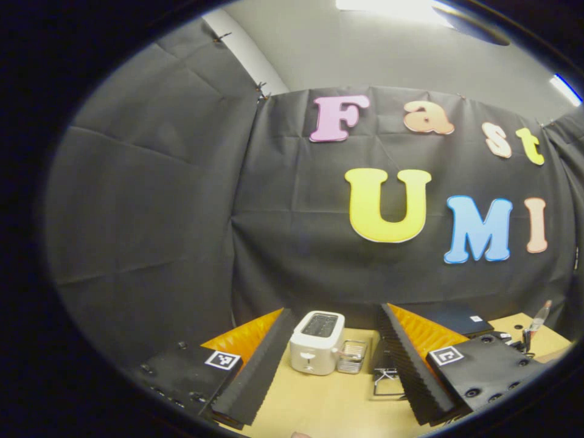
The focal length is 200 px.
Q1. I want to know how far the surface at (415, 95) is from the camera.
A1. Depth: 0.705 m.

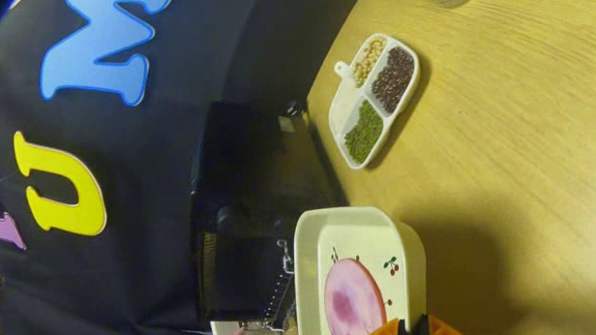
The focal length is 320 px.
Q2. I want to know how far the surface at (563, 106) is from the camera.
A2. Depth: 0.134 m.

